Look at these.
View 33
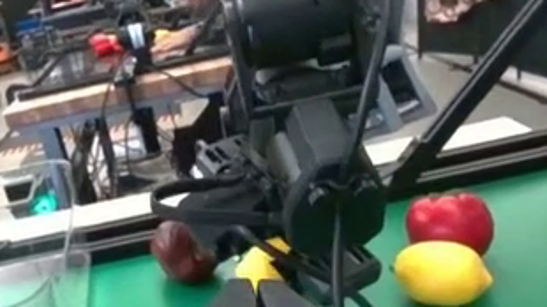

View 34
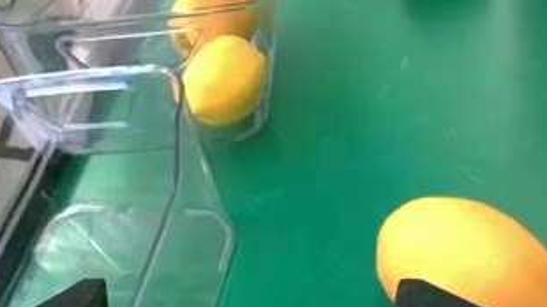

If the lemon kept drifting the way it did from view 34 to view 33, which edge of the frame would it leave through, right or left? right
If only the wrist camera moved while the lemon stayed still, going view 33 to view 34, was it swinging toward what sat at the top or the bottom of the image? the bottom
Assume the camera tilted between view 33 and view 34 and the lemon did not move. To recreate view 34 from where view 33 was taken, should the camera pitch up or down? down
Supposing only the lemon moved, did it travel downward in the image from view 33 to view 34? no
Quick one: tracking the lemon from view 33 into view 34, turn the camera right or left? left
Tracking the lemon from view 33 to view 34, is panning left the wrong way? no
